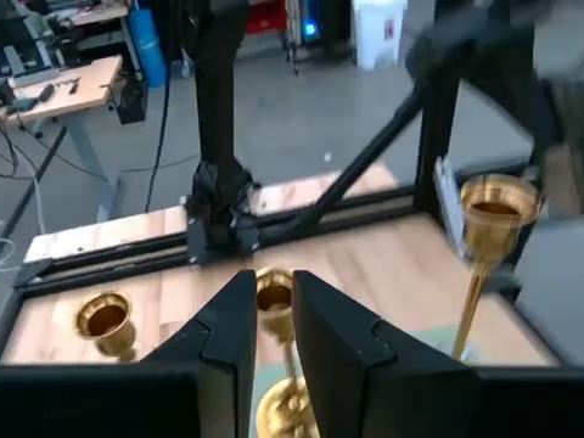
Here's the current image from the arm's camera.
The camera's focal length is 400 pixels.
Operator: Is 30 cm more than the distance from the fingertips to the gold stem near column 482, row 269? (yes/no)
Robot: Yes.
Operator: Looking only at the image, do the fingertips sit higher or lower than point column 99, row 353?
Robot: Higher.
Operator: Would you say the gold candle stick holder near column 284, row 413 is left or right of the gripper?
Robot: right
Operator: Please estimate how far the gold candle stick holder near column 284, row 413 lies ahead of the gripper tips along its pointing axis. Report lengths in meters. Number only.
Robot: 0.141
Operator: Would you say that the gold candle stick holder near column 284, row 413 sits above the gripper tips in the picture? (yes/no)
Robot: No.
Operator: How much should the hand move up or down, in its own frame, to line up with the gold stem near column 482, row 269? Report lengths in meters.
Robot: 0.038 down
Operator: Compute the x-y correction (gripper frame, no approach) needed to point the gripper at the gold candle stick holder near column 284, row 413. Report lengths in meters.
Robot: 0.023 to the right; 0.190 down
